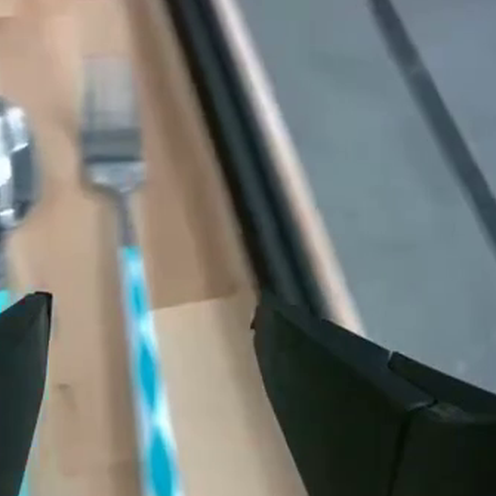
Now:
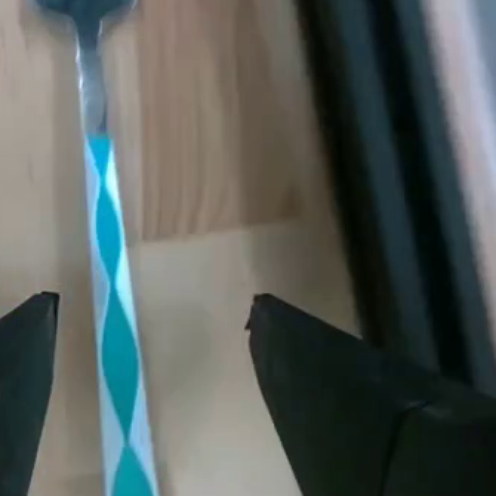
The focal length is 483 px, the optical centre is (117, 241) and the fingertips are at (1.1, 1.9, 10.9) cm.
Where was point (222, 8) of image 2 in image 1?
[187, 182]
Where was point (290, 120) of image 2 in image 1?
[227, 239]
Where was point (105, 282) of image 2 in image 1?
[135, 330]
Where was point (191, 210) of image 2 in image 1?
[181, 290]
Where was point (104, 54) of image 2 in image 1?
[126, 203]
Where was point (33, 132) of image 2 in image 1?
[87, 247]
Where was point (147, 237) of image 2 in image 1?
[158, 306]
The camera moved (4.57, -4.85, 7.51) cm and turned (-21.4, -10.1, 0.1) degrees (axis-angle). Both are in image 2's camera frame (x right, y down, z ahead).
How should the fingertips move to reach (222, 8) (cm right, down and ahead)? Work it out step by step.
Match in image 1: (187, 182)
Lens distortion: small
With the camera's turn undone = (187, 182) rotated by (21.4, 10.1, -0.1) degrees = (294, -28)
Shift in x = 294 − 222 = 72 px
Pixels from centre = 294 − 117 = 177 px
Depth = (focal length × move right − pixels from centre × move ahead) / shift = (483 × 4.57 − 177 × 7.51) / 72 = (2207.31 − 1329.27) / 72 = 878.04 / 72 = 12.2 cm
Right of the camera = (x − centre x) × depth / focal length = (222 − 117) × 12.2 / 483 = 2.7 cm
Down from the camera = (y − centre y) × depth / focal length = (8 − 241) × 12.2 / 483 = -5.9 cm
From the fingertips = (right, down, depth) − fingertips = (2.7, -5.9, 12.2) − (1.1, 1.9, 10.9) = (1.6, -7.8, 1.3) cm
Between the fingers? no
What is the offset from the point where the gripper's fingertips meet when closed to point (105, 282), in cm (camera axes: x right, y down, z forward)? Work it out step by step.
Match in image 1: (135, 330)
Lens distortion: small
With the camera's turn undone = (135, 330) rotated by (21.4, 10.1, -0.1) degrees = (223, 147)
Shift in y = 147 − 282 = -135 px
Pixels from centre = 147 − 241 = -94 px
Depth = (focal length × move down − pixels from centre × move ahead) / shift = (483 × (-4.85) − (-94) × 7.51) / (-135) = (-2342.55 − (-705.94)) / (-135) = -1636.61 / (-135) = 12.1 cm
Right of the camera = (x − centre x) × depth / focal length = (105 − 117) × 12.1 / 483 = -0.3 cm
Down from the camera = (y − centre y) × depth / focal length = (282 − 241) × 12.1 / 483 = 1.0 cm
From the fingertips = (right, down, depth) − fingertips = (-0.3, 1.0, 12.1) − (1.1, 1.9, 10.9) = (-1.4, -0.9, 1.2) cm
Between the fingers? maybe
